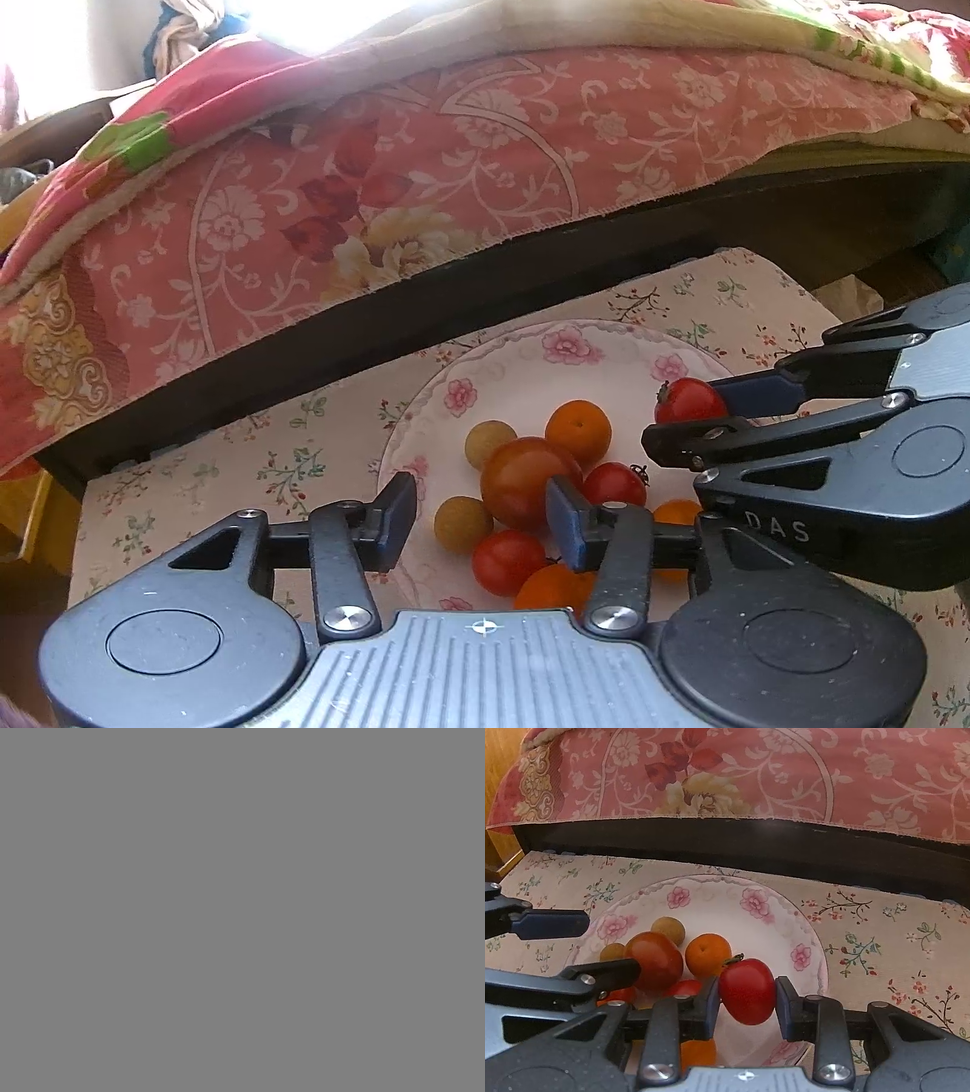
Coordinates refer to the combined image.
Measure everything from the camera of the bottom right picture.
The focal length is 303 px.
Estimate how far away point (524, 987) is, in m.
0.091
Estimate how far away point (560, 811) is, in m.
0.321
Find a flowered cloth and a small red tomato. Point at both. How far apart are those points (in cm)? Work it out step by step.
Flowered cloth: at (897, 923), depth: about 23.1 cm
Small red tomato: at (748, 990), depth: about 13.1 cm
Offset in the image plane: about 12.9 cm
Depth offset = 23.1 - 13.1 = 10.0 cm
Distance = sqrt(offset in the image plane^2 + depth offset^2) = sqrt(12.9^2 + 10.0^2) = 16.3 cm
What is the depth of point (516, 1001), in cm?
8.9
